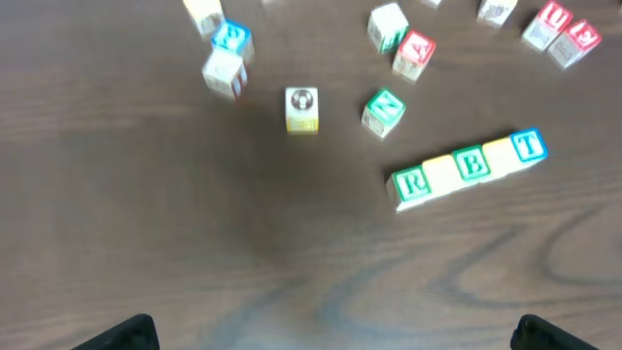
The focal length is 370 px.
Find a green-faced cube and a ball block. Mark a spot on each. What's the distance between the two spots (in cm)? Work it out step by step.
Green-faced cube: at (383, 108), depth ~ 34.5 cm
Ball block: at (302, 96), depth ~ 34.2 cm
Difference in the image plane ~ 7.6 cm
Depth difference = 34.5 - 34.2 = 0.3 cm
Total distance = sqrt(difference in the image plane**2 + depth difference**2) = sqrt(7.6**2 + 0.3**2) = 7.6 cm
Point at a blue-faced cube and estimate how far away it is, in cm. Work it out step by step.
Location: (231, 39)
Opposite edges: (216, 31), (253, 48)
Size in pixels = sqrt((253 - 216)**2 + (48 - 31)**2) = 41 px
Real size ~ 3.8 cm
Distance = focal length * real size / size in pixels = 370 * 3.8 / 41 = 34.3 cm
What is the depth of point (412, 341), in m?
0.326
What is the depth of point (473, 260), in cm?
34.7
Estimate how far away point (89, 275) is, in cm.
32.2
